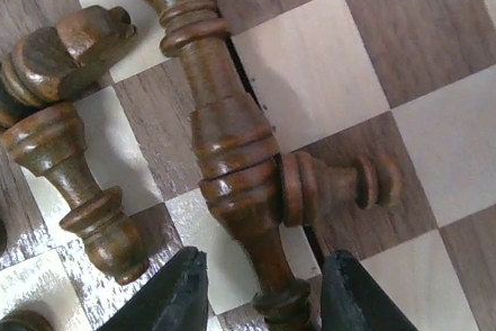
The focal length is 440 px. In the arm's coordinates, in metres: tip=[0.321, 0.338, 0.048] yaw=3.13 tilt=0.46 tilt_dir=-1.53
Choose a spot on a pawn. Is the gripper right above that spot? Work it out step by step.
Pawn: at (336, 182)
Where the gripper would land: (269, 266)
Gap right in the picture ≈ 0.015 m
Gap up in the picture ≈ 0.018 m
Picture right, in the arm's axes = (cos(yaw), sin(yaw)) = (cos(3.13), sin(3.13)) = (-1.000, 0.012)
Picture up, in the arm's axes = (-sin(yaw), cos(yaw)) = (-0.012, -1.000)
Move = gap right × picture right + gap up × picture up = 0.015 × (-1.000, 0.012) + 0.018 × (-0.012, -1.000) = (-0.015, -0.018) m
Target = tip + move = (0.321, 0.338) + (-0.015, -0.018) = (0.306, 0.320) m
Length of the move = √((-0.015)² + (-0.018)²) = 0.023 m
Lined up (within 0.02 m)? 0.023 ≥ 0.02, so no
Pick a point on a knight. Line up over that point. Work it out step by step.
Knight: at (62, 57)
Where the gripper would land: (269, 266)
Gap right in the picture ≈ -0.043 m
Gap up in the picture ≈ 0.046 m
Picture right, in the arm's axes = (cos(yaw), sin(yaw)) = (cos(3.13), sin(3.13)) = (-1.000, 0.012)
Picture up, in the arm's axes = (-sin(yaw), cos(yaw)) = (-0.012, -1.000)
Move = gap right × picture right + gap up × picture up = -0.043 × (-1.000, 0.012) + 0.046 × (-0.012, -1.000) = (0.042, -0.047) m
Target = tip + move = (0.321, 0.338) + (0.042, -0.047) = (0.363, 0.291) m
Length of the move = √(0.042² + (-0.047)²) = 0.063 m
Lined up before moving (within 0.02 m)? 0.063 ≥ 0.02, so no
